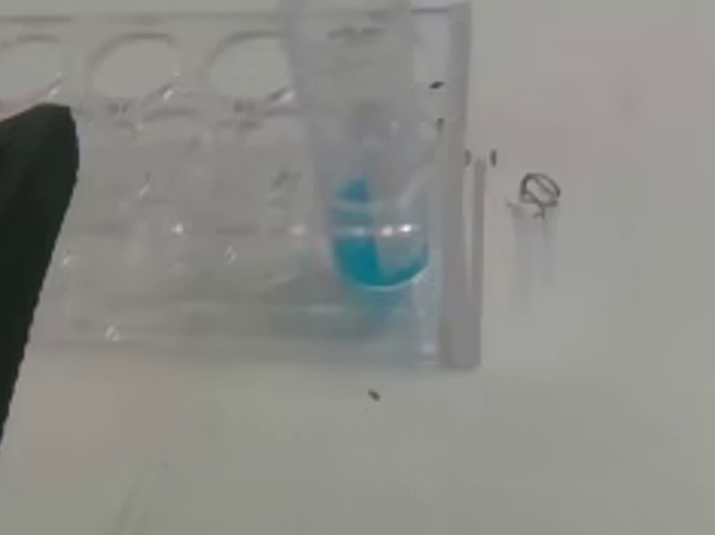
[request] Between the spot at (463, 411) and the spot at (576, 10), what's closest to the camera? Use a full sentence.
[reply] For the spot at (463, 411) versus the spot at (576, 10), closer to the camera is the spot at (463, 411).
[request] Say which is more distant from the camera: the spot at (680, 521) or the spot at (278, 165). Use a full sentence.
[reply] Between the spot at (278, 165) and the spot at (680, 521), the one that lies farther from the camera is the spot at (278, 165).
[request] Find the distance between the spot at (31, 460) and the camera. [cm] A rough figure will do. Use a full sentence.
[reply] The spot at (31, 460) has a depth from the camera of 30 cm.
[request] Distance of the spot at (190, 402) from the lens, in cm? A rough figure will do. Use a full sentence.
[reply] From the viewpoint of this photo, the spot at (190, 402) is 30 cm away.
